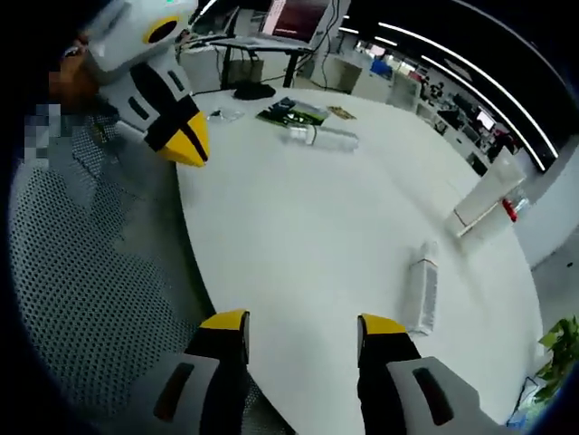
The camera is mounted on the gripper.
Seen from the camera, of the spot at [384, 280] and the leaflet at pixel [291, 113] the further one is the leaflet at pixel [291, 113].
The spot at [255, 379] lies at roughly 10.7 cm from the camera.
Measured from the camera, the spot at [179, 222] is 17.0 cm away.
The nearer to the camera, of the spot at [337, 366] and the spot at [316, 226], is the spot at [337, 366].
The depth at the spot at [347, 80] is 269.1 cm.
The segment joining the leaflet at pixel [291, 113] and the spot at [179, 222] has a length of 28.9 cm.
